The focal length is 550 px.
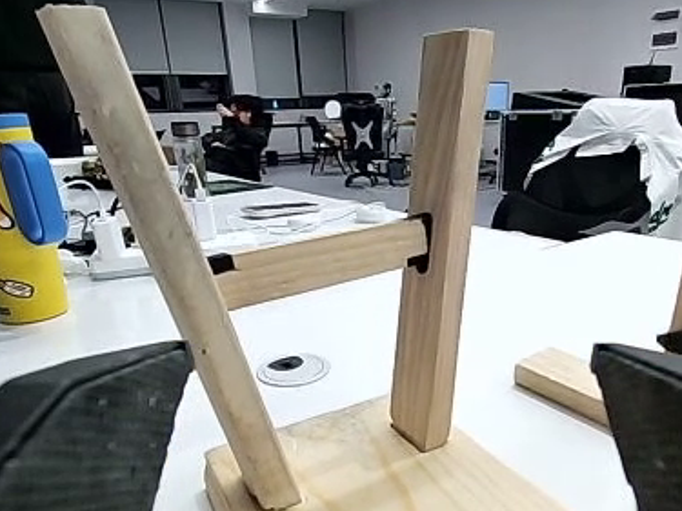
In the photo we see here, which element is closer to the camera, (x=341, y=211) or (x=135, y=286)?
(x=135, y=286)

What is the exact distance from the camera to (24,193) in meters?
0.574

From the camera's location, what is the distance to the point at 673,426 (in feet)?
0.217

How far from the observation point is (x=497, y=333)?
495mm

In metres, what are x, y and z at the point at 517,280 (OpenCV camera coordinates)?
(0.211, 0.031, 0.645)

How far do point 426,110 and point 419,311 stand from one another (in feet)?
0.327

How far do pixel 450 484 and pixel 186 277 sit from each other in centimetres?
15.6

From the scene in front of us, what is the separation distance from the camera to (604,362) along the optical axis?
0.085m

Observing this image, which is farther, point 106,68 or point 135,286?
point 135,286

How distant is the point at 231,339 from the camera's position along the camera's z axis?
0.227m

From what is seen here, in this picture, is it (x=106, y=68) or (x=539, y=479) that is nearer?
(x=106, y=68)

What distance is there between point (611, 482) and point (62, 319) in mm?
574

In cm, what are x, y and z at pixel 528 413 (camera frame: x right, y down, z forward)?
(12.8, 10.8, 35.8)

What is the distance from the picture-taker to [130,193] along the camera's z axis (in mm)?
205

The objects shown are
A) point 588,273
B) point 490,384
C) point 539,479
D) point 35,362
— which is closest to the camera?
point 539,479

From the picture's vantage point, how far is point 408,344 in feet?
0.944

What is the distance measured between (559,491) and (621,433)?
233 mm

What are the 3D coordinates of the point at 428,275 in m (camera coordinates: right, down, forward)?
(0.045, 0.010, 0.277)

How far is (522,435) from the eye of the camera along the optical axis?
33.3 centimetres

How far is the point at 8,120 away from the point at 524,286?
559 mm

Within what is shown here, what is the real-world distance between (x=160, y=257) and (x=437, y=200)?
13.2cm

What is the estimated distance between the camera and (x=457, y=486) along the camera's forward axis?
25.1cm

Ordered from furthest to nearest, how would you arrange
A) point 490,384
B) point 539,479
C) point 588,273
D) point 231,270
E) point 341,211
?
point 341,211 > point 588,273 > point 490,384 > point 539,479 > point 231,270
